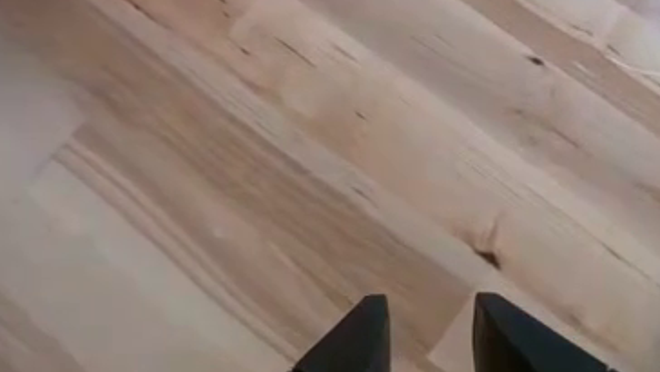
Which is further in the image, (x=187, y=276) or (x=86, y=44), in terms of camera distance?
(x=86, y=44)

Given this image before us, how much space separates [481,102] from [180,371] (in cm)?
16.4

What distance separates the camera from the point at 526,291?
0.755ft

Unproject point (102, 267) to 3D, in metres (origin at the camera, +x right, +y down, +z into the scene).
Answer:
(-0.089, 0.032, 0.239)

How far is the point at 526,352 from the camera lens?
0.08 meters

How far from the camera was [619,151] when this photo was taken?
0.24 metres

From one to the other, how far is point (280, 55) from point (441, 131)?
7.7 centimetres

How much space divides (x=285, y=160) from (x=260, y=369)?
0.08m

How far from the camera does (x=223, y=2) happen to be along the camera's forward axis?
0.27m

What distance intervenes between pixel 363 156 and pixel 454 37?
6.8 centimetres

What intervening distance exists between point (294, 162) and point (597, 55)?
0.464 feet

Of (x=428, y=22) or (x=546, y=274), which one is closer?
(x=546, y=274)

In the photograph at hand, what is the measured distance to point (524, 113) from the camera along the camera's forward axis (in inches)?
9.82

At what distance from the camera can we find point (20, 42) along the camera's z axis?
26.5cm

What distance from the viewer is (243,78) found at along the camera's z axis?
25.8cm

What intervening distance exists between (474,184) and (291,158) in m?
0.08

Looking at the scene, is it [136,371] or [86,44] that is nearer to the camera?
[136,371]

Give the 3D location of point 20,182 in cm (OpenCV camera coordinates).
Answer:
(-12.4, -0.1, 24.9)

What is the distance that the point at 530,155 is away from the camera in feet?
0.80

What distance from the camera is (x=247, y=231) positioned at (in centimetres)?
24.1

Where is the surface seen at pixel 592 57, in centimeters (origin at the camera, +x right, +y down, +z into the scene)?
(11.6, -5.7, 25.5)
